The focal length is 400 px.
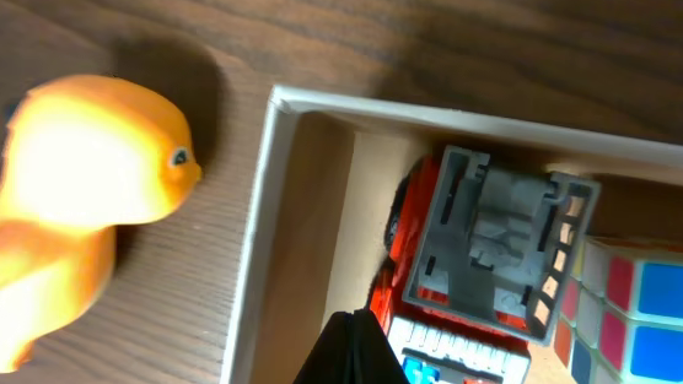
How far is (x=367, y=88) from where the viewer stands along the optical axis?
0.185m

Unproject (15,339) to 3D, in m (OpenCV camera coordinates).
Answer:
(-0.135, 0.061, 0.166)

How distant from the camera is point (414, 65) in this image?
7.09 inches

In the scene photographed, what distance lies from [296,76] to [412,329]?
12.7 centimetres

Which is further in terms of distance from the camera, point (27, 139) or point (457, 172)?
point (27, 139)

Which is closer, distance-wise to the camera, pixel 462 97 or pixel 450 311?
pixel 450 311

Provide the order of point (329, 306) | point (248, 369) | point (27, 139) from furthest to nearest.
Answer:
point (329, 306) > point (27, 139) > point (248, 369)

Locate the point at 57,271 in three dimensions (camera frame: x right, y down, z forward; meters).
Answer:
(-0.115, 0.032, 0.162)

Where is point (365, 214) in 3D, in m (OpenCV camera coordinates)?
(0.011, 0.010, 0.187)

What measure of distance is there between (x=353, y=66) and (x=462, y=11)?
2.11 inches

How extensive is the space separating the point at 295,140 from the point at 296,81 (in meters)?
0.096

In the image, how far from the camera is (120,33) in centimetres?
20.8

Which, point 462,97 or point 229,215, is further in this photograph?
point 229,215

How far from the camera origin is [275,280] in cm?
11.3

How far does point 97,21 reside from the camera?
0.691 ft

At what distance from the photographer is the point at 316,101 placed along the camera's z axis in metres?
0.087

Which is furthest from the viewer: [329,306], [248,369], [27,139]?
[329,306]

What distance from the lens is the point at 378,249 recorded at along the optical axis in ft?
0.612

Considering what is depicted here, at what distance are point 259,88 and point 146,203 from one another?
7.6 cm

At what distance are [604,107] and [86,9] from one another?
257 mm

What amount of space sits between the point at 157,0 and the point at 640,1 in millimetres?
221

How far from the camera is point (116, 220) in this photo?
157mm

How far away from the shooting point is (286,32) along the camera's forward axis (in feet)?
0.626
